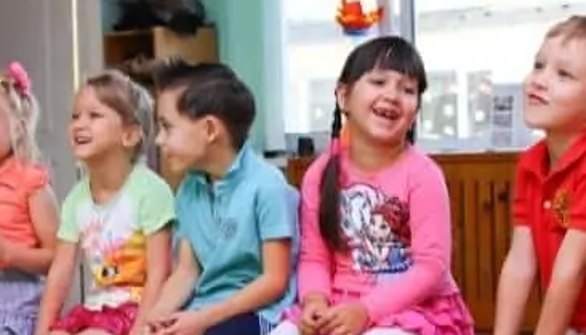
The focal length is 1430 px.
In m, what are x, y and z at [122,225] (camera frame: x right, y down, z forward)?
(-0.29, 0.10, 2.45)

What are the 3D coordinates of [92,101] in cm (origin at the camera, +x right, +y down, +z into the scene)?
(-35, -12, 249)

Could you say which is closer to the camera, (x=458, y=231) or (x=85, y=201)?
(x=85, y=201)

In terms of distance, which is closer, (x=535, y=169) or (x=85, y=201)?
(x=535, y=169)

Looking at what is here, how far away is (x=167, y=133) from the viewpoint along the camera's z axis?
237 cm

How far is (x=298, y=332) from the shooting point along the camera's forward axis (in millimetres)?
2176

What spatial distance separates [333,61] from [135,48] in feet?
2.66

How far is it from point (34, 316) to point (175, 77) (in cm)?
51

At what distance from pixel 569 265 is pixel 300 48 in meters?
4.12

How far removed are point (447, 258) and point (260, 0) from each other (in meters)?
3.73

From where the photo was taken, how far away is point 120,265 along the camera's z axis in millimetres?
2443

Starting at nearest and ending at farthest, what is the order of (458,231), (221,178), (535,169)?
1. (535,169)
2. (221,178)
3. (458,231)

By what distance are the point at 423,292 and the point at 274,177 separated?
1.14 ft

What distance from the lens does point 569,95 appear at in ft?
6.29

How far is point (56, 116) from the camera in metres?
5.36

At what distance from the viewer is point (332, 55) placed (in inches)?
231

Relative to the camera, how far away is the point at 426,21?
578 centimetres

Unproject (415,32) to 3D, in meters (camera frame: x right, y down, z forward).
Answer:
(0.49, -0.54, 5.79)

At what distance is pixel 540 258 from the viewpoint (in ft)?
6.49

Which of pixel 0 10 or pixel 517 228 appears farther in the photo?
pixel 0 10

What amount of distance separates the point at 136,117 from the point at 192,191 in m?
0.20

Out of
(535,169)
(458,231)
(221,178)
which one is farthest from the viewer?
(458,231)

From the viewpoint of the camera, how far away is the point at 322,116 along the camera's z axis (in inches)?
231
